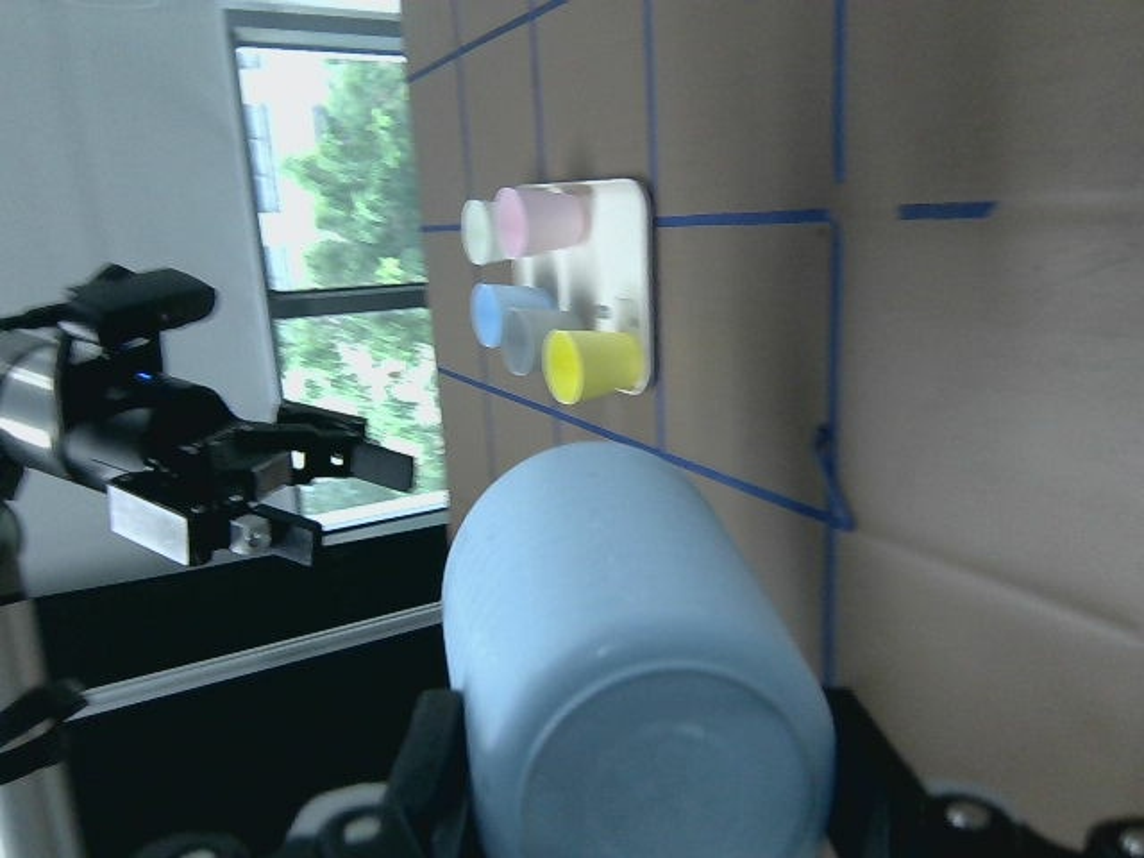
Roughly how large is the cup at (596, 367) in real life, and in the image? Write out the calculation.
Real size ≈ 10.8 cm
Endpoints: (544, 367), (644, 367)
Size in the image = 644 − 544 = 100 px
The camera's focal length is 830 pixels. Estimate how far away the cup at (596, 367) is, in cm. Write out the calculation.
Distance = focal length × real size ÷ size in the image = 830 × 10.8 ÷ 100 = 89.6 cm
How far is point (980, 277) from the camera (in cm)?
51.6
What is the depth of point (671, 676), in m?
0.115
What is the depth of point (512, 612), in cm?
13.2
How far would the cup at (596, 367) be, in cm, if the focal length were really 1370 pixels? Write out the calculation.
Distance = focal length × real size ÷ size in the image = 1370 × 10.8 ÷ 100 = 148.0 cm
